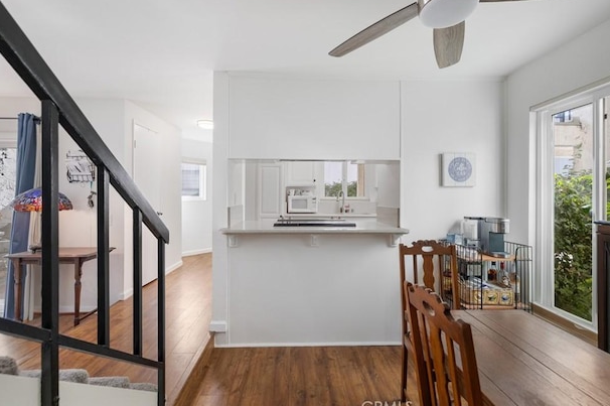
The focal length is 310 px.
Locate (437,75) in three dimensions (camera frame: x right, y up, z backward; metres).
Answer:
(1.21, 1.17, -2.84)

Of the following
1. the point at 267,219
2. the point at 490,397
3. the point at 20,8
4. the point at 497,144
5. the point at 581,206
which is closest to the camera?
the point at 490,397

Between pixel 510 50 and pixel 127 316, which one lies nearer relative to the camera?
pixel 510 50

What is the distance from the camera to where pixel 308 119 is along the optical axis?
9.48 ft

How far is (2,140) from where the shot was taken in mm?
3463

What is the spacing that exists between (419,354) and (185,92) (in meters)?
3.30

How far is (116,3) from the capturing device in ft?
6.07

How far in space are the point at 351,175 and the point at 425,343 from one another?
2.81 m

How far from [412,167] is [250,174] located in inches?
71.3

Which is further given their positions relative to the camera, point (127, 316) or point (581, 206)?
point (127, 316)

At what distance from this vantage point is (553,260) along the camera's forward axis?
255cm

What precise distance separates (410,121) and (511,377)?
7.52 ft

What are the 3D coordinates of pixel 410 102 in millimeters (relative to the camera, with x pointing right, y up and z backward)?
(989, 945, -2928)

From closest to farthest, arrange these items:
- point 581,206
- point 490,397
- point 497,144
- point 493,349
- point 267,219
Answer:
1. point 490,397
2. point 493,349
3. point 581,206
4. point 497,144
5. point 267,219

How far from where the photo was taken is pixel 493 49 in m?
2.38

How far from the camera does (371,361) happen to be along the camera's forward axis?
2617 mm

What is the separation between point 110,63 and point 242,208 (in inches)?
67.0

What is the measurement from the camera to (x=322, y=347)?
2.85 m

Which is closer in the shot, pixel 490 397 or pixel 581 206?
pixel 490 397

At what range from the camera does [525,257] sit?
2.66 metres

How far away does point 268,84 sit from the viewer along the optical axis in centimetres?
287

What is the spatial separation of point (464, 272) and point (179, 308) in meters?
3.00

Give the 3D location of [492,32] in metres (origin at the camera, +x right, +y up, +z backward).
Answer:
(1.29, 1.16, -2.12)
